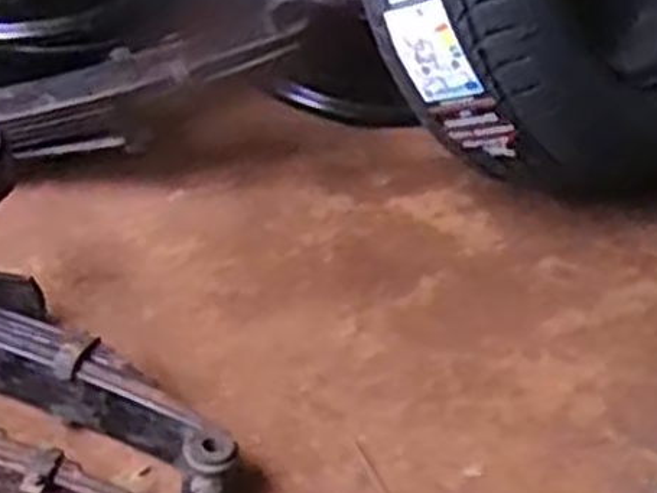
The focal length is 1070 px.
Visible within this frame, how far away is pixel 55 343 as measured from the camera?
3.373 ft

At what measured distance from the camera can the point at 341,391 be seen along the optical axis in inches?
45.31

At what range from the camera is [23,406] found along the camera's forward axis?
1.061 m

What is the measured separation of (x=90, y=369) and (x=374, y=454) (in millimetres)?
299

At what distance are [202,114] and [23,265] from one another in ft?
0.996

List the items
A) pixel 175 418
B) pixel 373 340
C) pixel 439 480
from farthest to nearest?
1. pixel 373 340
2. pixel 439 480
3. pixel 175 418

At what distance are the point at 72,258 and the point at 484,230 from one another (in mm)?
502

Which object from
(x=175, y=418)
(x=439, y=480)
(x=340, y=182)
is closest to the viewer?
(x=175, y=418)

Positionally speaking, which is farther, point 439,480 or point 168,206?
point 168,206

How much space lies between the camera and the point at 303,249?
1.284 m

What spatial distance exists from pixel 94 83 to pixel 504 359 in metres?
0.564

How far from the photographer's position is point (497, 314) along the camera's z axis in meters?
1.257

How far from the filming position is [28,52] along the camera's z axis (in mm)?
1253

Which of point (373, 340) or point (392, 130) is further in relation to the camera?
point (392, 130)

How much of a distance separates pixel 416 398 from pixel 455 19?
39.4 cm

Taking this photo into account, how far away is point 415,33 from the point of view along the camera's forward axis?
1126 mm

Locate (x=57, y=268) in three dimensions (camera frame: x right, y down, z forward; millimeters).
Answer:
(-314, 26, 1218)

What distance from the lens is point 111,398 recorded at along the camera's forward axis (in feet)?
3.326

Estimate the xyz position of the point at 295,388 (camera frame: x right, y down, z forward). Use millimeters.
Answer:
(-37, 147, 1140)

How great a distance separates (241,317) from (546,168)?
0.379 m

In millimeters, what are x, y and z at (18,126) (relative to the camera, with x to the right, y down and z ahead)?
(-367, -141, 1232)

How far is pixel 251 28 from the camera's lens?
121.0 centimetres

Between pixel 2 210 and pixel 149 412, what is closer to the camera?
pixel 149 412
